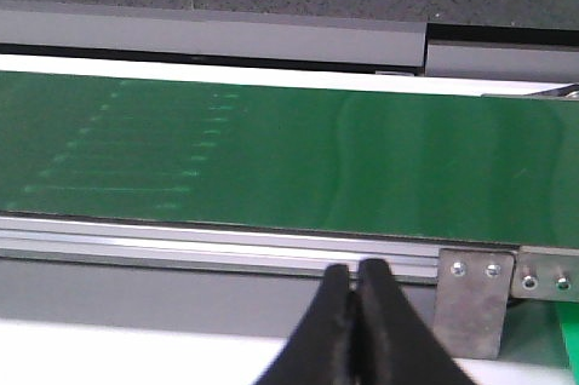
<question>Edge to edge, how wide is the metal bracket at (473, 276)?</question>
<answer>Close to 32 mm.</answer>
